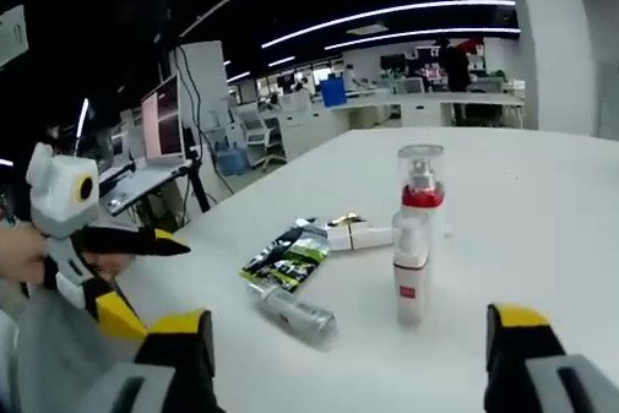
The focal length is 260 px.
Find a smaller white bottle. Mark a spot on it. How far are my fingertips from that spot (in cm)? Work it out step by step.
Where the fingertips would meet: pixel (369, 302), depth: about 12.8 cm
Smaller white bottle: pixel (412, 223), depth: about 20.2 cm
Forward = object depth - fingertip depth = 20.2 - 12.8 = 7.4 cm
Right of the fingertips: about 4.0 cm
Down from the fingertips: about -3.4 cm
Total distance = sqrt(forward^2 + right^2 + down^2) = sqrt(7.4^2 + 4.0^2 + (-3.4)^2) = 9.1 cm
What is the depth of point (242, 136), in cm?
343.8
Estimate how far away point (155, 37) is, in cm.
33.5
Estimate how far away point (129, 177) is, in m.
0.628
